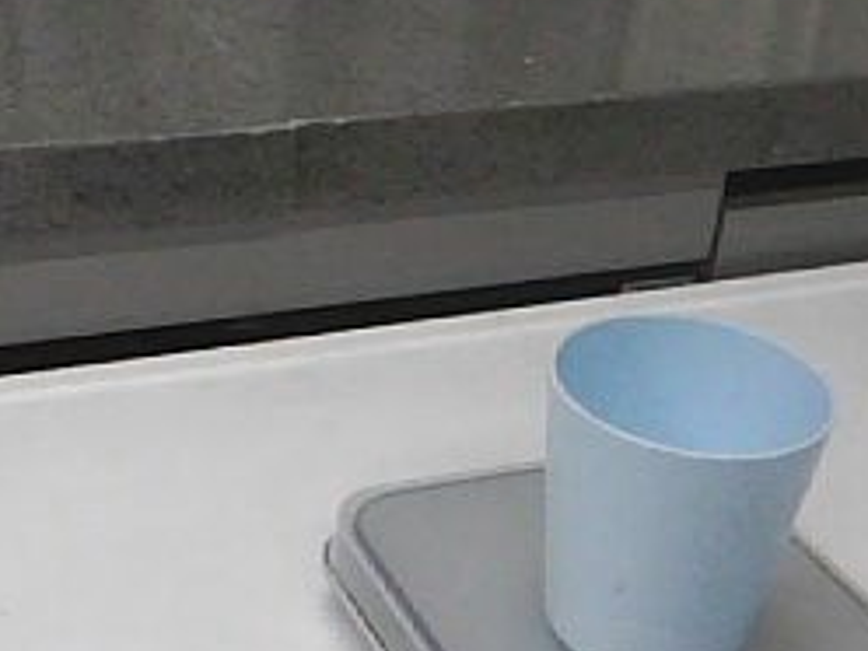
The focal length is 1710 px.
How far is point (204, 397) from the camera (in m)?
0.66
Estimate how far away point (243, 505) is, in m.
0.60
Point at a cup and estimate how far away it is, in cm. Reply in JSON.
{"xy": [684, 418], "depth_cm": 49.4}
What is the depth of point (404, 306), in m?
0.73
